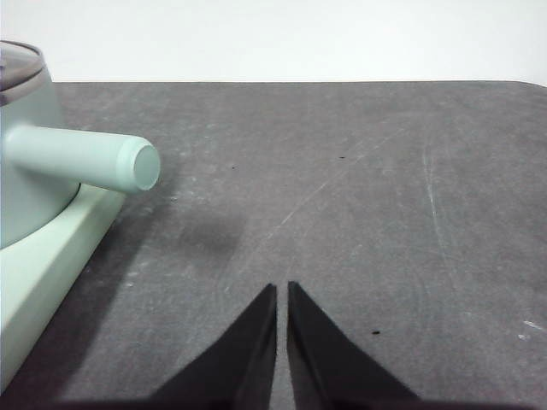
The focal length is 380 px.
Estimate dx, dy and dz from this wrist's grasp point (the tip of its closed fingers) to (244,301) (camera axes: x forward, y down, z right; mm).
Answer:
(146, 39, -26)

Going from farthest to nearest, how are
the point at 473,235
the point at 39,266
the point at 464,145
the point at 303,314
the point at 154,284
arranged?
the point at 464,145 → the point at 473,235 → the point at 154,284 → the point at 39,266 → the point at 303,314

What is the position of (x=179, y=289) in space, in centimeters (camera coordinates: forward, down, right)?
(27.8, 6.2, -7.3)

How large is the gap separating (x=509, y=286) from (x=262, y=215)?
20.3 cm

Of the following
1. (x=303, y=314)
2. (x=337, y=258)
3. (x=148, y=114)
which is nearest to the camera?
(x=303, y=314)

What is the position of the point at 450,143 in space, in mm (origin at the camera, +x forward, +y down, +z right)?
(477, -75, 210)

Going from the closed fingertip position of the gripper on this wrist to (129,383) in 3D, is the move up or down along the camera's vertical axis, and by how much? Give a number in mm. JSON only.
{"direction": "down", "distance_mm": 72}

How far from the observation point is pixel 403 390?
69 mm

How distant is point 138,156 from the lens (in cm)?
20.1

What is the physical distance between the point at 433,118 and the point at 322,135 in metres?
0.170

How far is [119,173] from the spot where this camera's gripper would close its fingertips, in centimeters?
12.0

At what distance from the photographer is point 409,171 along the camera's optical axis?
1.379 ft

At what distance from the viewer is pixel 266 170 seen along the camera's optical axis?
1.387 ft

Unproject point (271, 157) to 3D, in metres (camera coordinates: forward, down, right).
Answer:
(0.448, -0.054, -0.010)

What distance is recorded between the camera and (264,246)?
0.318 metres

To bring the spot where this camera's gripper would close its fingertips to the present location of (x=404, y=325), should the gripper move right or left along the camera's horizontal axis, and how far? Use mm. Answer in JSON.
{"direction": "right", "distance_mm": 80}

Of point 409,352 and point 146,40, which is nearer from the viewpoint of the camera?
point 409,352

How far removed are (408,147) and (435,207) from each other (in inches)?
5.01

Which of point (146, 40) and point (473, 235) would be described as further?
point (146, 40)

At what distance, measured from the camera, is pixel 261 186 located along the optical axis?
39.6 cm

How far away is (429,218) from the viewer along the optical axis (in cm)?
35.0

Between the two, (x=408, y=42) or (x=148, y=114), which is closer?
(x=148, y=114)

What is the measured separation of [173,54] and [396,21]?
0.373m

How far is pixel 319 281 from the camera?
0.285 m

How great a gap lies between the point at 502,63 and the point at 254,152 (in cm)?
48.9

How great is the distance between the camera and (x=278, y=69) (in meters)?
0.672

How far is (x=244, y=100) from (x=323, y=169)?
0.801ft
